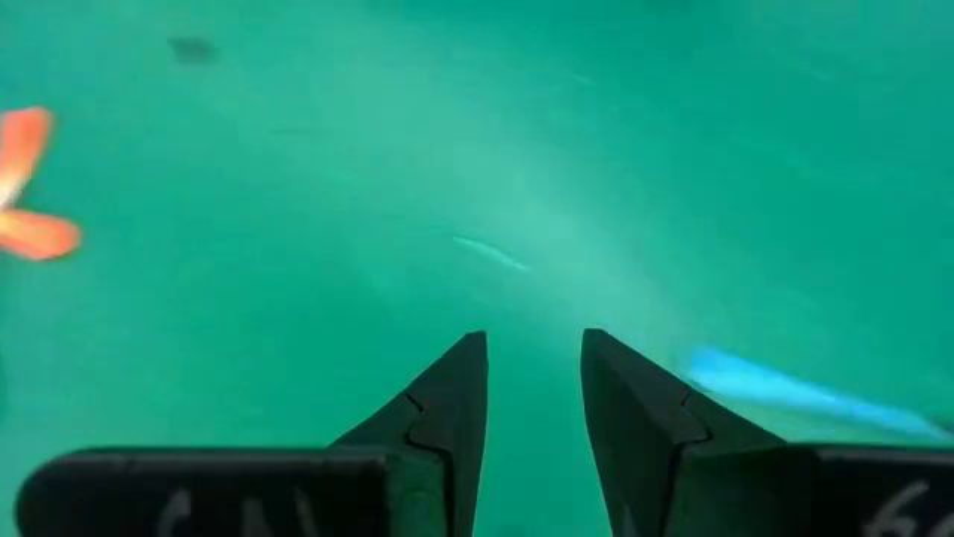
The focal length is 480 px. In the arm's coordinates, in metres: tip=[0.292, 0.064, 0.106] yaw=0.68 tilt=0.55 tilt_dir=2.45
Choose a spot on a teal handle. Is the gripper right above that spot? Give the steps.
Teal handle: pixel (790, 390)
Where the gripper would land: (534, 355)
Offset right in the image ≈ 0.114 m
Offset up in the image ≈ -0.015 m
Image right, in the arm's axes = (cos(yaw), sin(yaw)) = (cos(0.68), sin(0.68)) = (0.778, 0.629)
Image up, in the arm's axes = (-sin(yaw), cos(yaw)) = (-0.629, 0.778)
Move = offset right × image right + offset up × image up = 0.114 × (0.778, 0.629) + (-0.015) × (-0.629, 0.778) = (0.098, 0.060) m
Target = tip + move = (0.292, 0.064) + (0.098, 0.060) = (0.390, 0.124) m
Distance to move = √(0.098² + 0.060²) = 0.115 m
Lined up (within 0.02 m)? 0.115 ≥ 0.02, so no
